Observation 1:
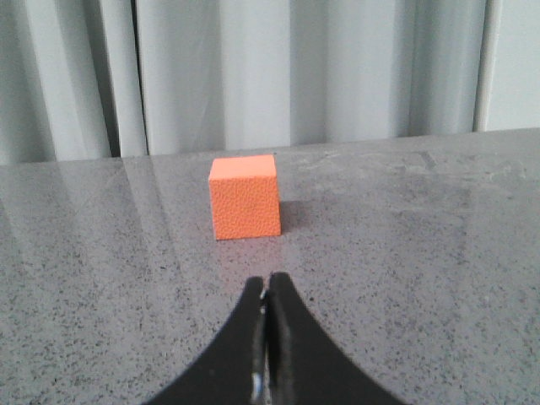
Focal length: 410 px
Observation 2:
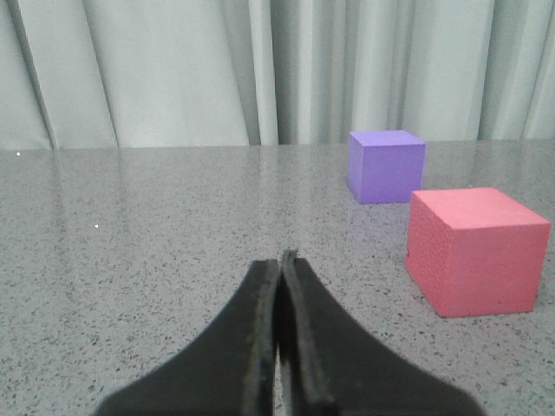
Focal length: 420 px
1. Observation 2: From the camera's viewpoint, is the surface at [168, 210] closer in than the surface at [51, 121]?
yes
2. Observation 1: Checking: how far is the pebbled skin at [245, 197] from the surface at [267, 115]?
32.4 cm
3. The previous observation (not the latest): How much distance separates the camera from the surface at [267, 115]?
65.9 cm
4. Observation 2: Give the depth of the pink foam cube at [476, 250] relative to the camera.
24.1 cm
